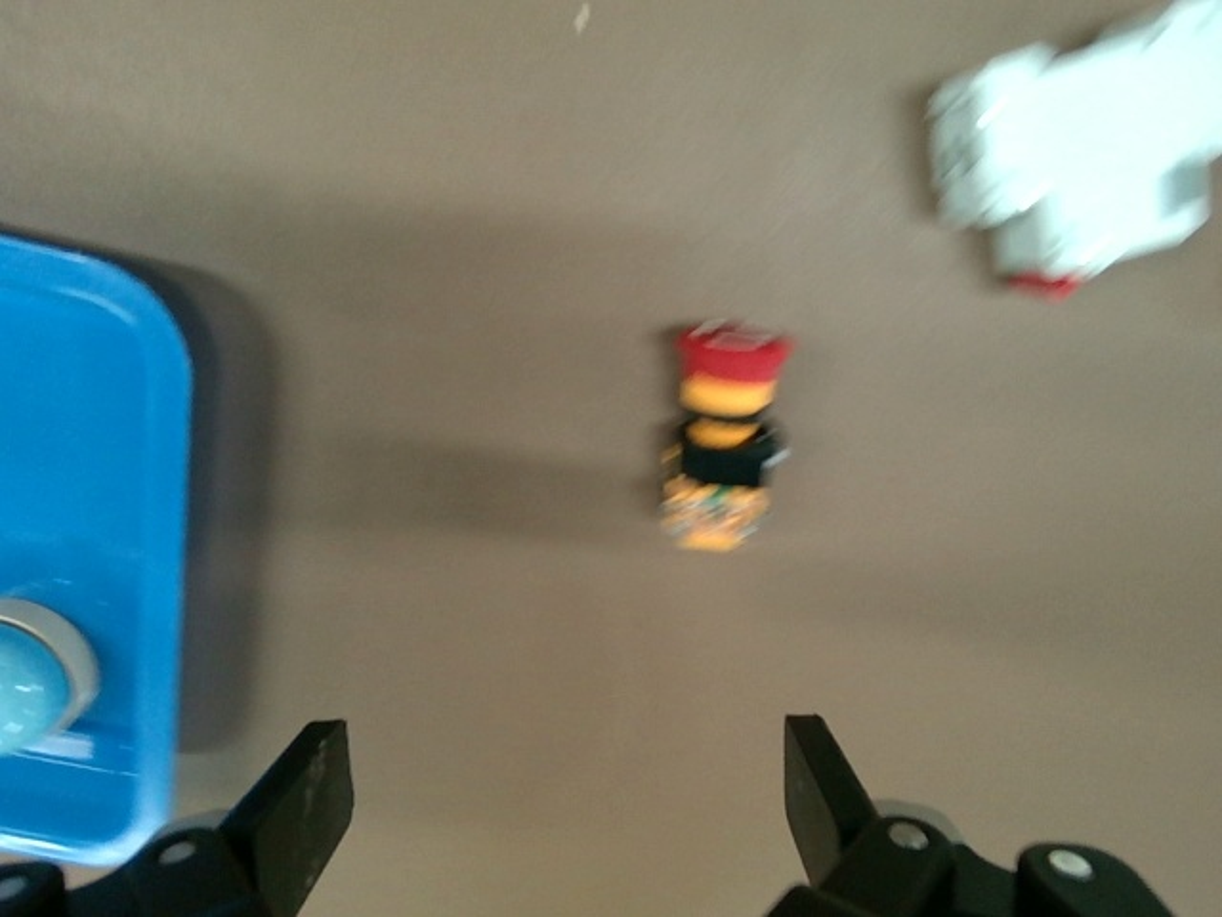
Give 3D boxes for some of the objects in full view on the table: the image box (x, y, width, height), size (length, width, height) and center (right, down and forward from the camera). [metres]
- small toy figure: [661, 321, 131, 229], [0.079, 0.039, 0.031], [0.041, -0.009, 0.271] m

